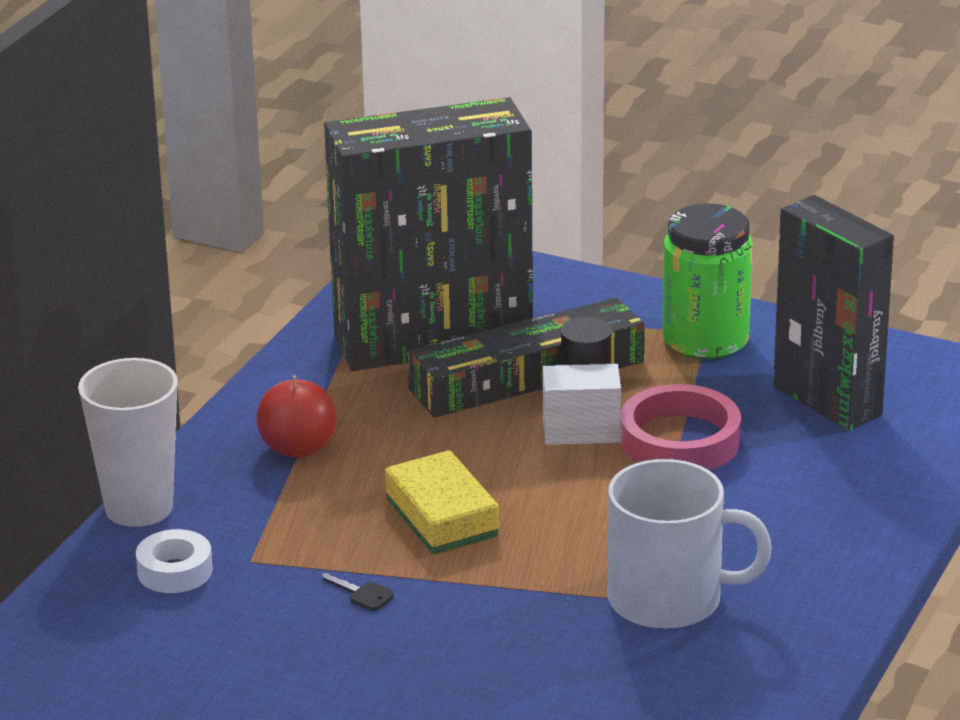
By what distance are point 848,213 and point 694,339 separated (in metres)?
0.194

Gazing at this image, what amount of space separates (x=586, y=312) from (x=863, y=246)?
0.279 meters

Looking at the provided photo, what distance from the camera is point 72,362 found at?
2793 mm

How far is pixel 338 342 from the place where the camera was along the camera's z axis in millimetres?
2571

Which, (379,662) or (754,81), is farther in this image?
(754,81)

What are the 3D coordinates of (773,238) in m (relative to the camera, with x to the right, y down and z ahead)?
(0.437, -0.181, 4.486)

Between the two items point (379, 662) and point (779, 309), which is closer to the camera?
point (379, 662)

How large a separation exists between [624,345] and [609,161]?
7.236 ft

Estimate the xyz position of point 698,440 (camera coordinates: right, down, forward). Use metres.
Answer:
(0.173, 0.064, 2.390)

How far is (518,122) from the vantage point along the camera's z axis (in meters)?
2.474

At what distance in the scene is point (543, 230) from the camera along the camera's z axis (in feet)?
12.948

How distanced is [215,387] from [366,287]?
1.679 meters

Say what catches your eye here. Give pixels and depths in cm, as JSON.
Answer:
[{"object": "block", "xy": [581, 404], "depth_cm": 241.4}]

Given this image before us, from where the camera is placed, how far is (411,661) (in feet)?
7.183

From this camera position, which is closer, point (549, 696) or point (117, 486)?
point (549, 696)

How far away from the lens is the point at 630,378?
8.260 feet

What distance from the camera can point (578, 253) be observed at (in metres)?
3.940

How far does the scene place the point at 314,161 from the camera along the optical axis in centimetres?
472.0
